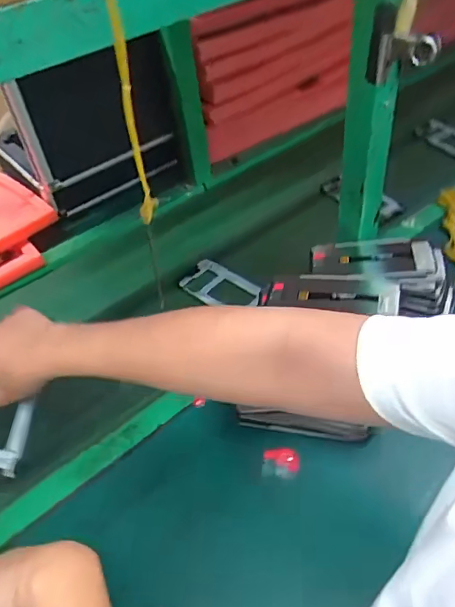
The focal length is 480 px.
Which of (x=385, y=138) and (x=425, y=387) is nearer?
(x=425, y=387)

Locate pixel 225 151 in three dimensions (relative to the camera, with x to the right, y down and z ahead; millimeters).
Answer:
(-5, -325, 1020)

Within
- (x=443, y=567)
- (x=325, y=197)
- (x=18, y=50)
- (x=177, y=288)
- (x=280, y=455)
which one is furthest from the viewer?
(x=325, y=197)

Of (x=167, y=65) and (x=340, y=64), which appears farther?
(x=340, y=64)

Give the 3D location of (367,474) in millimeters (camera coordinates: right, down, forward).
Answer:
(167, 203, 567)

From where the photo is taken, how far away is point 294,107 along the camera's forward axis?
1048mm

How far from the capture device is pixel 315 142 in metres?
1.106

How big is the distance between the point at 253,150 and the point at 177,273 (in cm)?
41.1

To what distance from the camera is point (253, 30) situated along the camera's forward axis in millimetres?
895

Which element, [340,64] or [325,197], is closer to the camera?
[325,197]

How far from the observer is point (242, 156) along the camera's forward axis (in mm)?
1053

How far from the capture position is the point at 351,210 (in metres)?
0.663

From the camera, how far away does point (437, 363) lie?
12.76 inches

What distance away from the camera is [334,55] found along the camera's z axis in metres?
1.033

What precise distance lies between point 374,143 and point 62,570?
1.782ft

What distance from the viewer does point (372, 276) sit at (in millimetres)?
607

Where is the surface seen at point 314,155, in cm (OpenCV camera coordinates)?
(20.3, -34.5, 111.4)

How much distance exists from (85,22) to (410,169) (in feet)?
2.909

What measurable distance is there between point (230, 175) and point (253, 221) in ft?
0.669

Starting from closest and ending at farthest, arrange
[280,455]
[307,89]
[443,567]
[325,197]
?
[443,567], [280,455], [325,197], [307,89]

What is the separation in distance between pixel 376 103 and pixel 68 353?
0.420 meters

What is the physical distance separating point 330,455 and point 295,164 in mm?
739

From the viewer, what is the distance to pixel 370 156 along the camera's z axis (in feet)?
1.954
